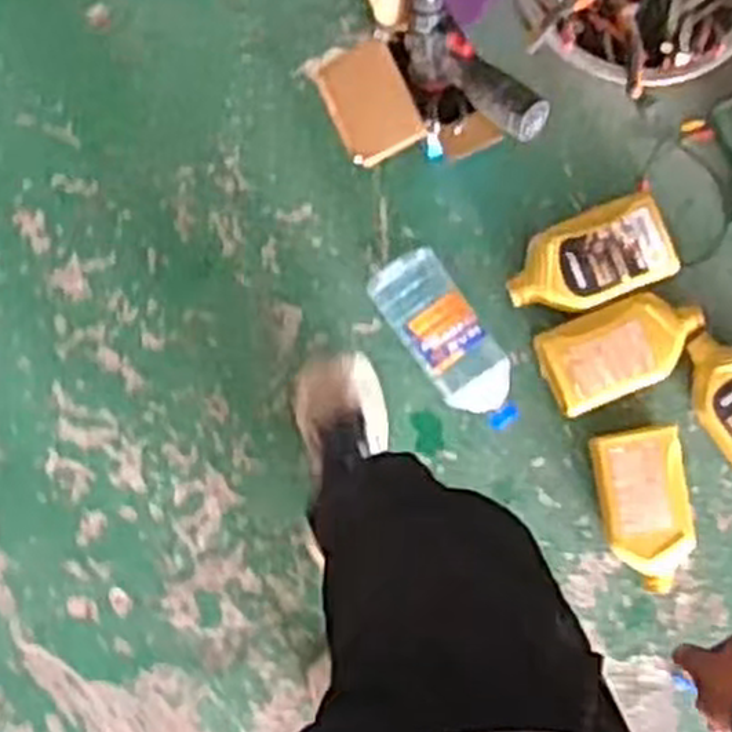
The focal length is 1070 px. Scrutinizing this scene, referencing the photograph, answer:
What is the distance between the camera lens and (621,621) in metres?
1.396

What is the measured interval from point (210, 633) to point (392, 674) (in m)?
0.777

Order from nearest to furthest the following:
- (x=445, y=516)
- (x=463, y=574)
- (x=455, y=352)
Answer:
(x=463, y=574), (x=445, y=516), (x=455, y=352)

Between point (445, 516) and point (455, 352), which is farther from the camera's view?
point (455, 352)

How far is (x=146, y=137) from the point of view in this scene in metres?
1.457

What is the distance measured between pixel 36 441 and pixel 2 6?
55.5 cm

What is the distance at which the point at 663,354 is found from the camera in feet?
4.431

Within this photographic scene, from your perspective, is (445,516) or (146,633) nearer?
(445,516)

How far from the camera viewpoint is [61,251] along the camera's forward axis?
145.5cm

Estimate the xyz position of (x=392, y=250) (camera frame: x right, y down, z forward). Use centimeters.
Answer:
(4.0, -15.2, 144.5)

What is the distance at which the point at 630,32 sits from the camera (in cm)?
134.0

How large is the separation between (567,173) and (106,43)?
619 mm

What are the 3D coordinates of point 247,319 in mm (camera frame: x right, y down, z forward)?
(-148, -58, 1442)

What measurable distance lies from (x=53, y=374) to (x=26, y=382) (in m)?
0.034

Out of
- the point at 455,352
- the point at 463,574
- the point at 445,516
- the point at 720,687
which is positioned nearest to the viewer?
the point at 720,687

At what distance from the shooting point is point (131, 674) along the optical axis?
142.4 centimetres

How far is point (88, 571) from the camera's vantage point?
1.433 m

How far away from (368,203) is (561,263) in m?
0.270

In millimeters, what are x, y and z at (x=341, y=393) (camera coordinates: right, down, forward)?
(-26, 37, 1353)

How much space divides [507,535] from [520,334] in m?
0.667

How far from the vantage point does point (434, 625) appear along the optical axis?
0.714m

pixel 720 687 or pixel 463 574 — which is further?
pixel 463 574

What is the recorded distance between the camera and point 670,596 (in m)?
1.369
